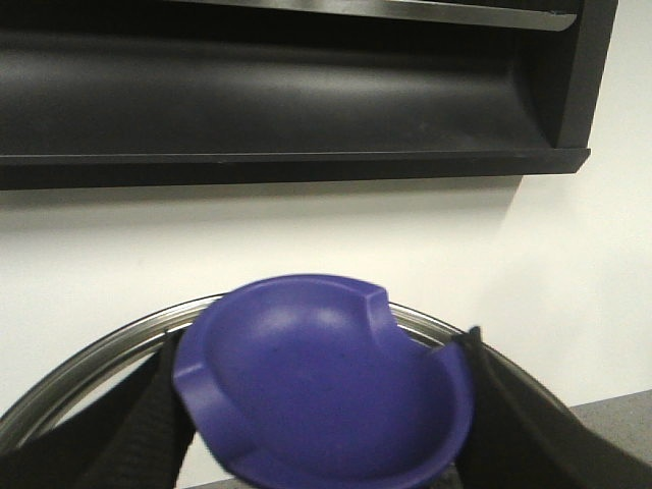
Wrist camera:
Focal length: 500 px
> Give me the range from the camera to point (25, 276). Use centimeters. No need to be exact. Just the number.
39
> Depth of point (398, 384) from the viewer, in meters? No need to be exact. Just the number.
0.11
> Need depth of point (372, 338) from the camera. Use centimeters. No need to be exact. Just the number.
11
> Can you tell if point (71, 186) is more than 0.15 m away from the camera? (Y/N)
Y
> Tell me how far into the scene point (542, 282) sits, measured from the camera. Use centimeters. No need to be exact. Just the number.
56
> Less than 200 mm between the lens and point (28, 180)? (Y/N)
N
